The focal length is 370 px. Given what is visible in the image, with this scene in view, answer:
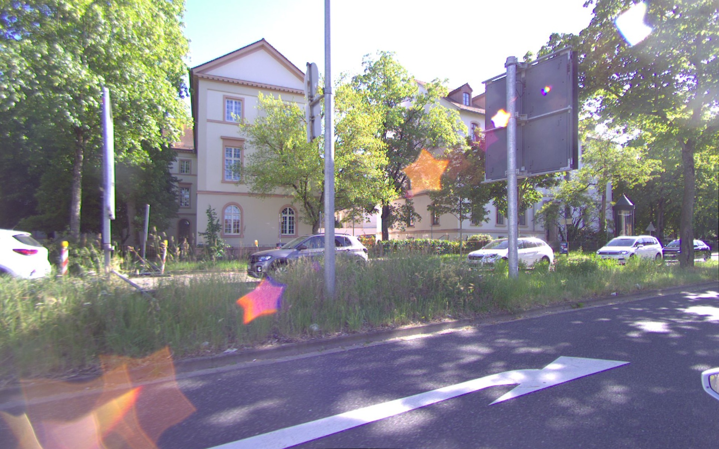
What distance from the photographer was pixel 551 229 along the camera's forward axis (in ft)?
139

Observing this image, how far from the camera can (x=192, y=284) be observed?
191 inches

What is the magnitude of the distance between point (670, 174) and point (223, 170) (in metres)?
49.4

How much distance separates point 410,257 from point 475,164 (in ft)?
62.4

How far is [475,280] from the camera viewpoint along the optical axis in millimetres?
6872

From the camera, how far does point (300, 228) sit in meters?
28.7

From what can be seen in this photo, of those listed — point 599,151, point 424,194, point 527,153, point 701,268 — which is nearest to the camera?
point 527,153

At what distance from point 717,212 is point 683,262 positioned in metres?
51.7

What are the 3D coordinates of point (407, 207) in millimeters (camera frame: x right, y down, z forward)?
(4448, -1904, 36427)

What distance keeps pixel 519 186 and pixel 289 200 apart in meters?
17.2

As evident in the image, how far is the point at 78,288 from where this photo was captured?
4388mm

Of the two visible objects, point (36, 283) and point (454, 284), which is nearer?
point (36, 283)

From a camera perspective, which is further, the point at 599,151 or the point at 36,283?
the point at 599,151

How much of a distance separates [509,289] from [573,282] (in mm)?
2374

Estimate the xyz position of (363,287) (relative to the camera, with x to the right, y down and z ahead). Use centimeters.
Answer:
(2, 94, 600)

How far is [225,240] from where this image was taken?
2644cm

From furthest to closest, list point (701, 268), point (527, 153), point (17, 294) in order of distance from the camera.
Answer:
point (701, 268)
point (527, 153)
point (17, 294)

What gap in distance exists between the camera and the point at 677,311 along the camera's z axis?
22.8 feet

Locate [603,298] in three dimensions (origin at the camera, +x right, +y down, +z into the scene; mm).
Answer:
(5401, 1526, 8238)

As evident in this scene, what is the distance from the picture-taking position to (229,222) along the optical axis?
26.7m

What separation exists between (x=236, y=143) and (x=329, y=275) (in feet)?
78.2

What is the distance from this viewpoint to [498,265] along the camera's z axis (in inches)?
399

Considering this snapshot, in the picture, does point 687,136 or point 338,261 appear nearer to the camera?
point 338,261
